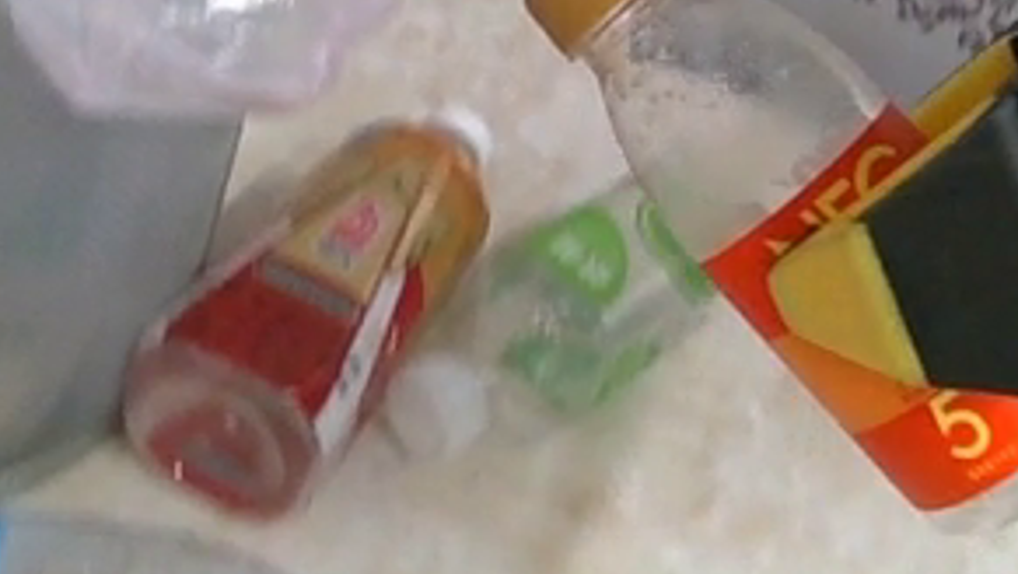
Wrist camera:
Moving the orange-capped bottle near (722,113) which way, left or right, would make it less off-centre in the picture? Left.
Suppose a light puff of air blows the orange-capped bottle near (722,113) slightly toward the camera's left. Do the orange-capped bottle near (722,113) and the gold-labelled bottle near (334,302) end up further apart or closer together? Closer together.
